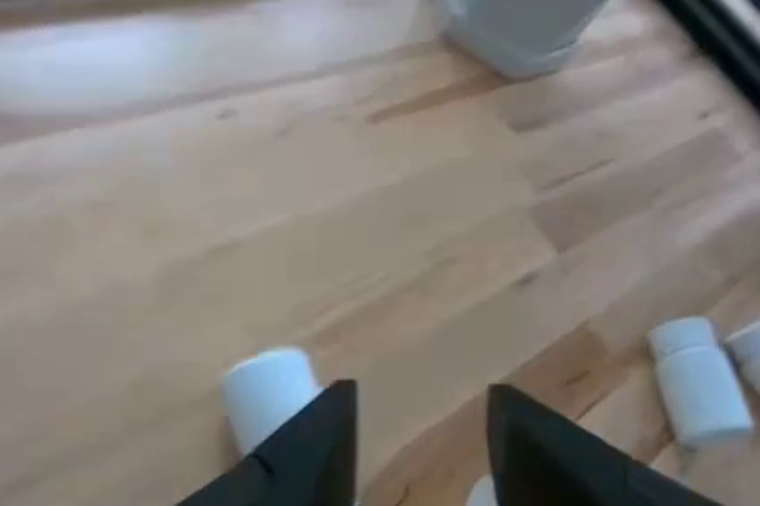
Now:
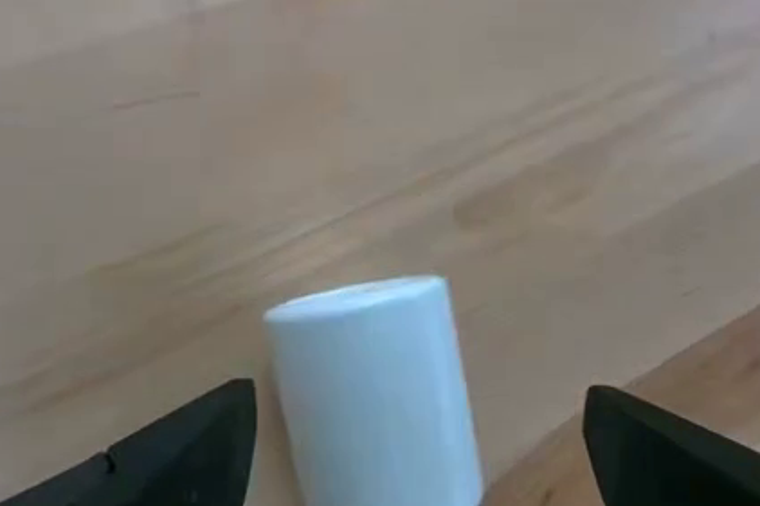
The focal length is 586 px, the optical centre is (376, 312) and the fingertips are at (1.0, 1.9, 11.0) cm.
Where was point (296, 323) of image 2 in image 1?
[235, 372]
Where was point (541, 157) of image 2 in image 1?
[360, 306]
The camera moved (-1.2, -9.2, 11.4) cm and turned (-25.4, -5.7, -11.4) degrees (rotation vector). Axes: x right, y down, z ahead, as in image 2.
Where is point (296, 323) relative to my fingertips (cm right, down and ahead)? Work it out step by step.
Match in image 1: (235, 372)
Lens distortion: small
Corrected for the turn = (235, 372) rotated by (25.4, 5.7, 11.4) degrees = (306, 81)
Disparity in y = 81 − 323 = -242 px
Pixels from centre = 81 − 312 = -231 px
Depth = (focal length × move down − pixels from centre × move ahead) ÷ disparity = (586 × (-9.2) − (-231) × 11.4) ÷ (-242) = (-5391.2 − (-2633.4)) ÷ (-242) = -2757.8 ÷ (-242) = 11.4 cm
Right of the camera = (x − centre x) × depth ÷ focal length = (296 − 376) × 11.4 ÷ 586 = -1.6 cm
Down from the camera = (y − centre y) × depth ÷ focal length = (323 − 312) × 11.4 ÷ 586 = 0.2 cm
From the fingertips = (right, down, depth) − fingertips = (-1.6, 0.2, 11.4) − (1.0, 1.9, 11.0) = (-2.6, -1.7, 0.4) cm
Would closing now pinch that exact spot? maybe
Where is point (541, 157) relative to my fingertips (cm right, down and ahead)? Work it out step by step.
Match in image 1: (360, 306)
Lens distortion: small
Corrected for the turn = (360, 306) rotated by (25.4, 5.7, 11.4) degrees = (450, 30)
Disparity in y = 30 − 157 = -127 px
Pixels from centre = 30 − 312 = -282 px
Depth = (focal length × move down − pixels from centre × move ahead) ÷ disparity = (586 × (-9.2) − (-282) × 11.4) ÷ (-127) = (-5391.2 − (-3214.8)) ÷ (-127) = -2176.4 ÷ (-127) = 17.1 cm
Right of the camera = (x − centre x) × depth ÷ focal length = (541 − 376) × 17.1 ÷ 586 = 4.8 cm
Down from the camera = (y − centre y) × depth ÷ focal length = (157 − 312) × 17.1 ÷ 586 = -4.5 cm
From the fingertips = (right, down, depth) − fingertips = (4.8, -4.5, 17.1) − (1.0, 1.9, 11.0) = (3.8, -6.4, 6.1) cm
Would closing now pinch that exact spot? no
